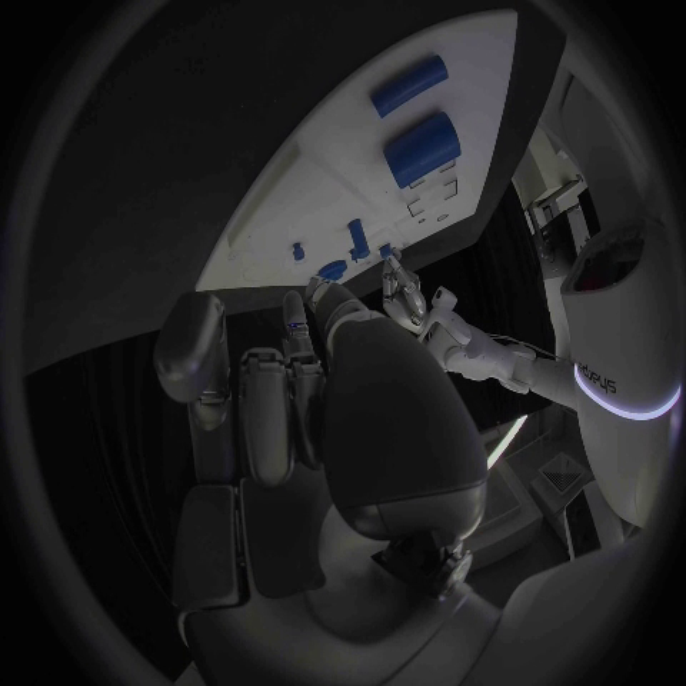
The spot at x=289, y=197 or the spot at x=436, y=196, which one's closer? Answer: The spot at x=289, y=197
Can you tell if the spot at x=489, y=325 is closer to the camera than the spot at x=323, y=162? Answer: Nope
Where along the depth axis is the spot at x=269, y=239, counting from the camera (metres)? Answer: 0.184 meters
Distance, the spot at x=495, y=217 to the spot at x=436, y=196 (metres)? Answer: 1.393 meters
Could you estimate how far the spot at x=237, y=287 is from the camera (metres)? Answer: 0.302 meters
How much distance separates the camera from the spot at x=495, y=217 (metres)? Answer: 0.985 meters
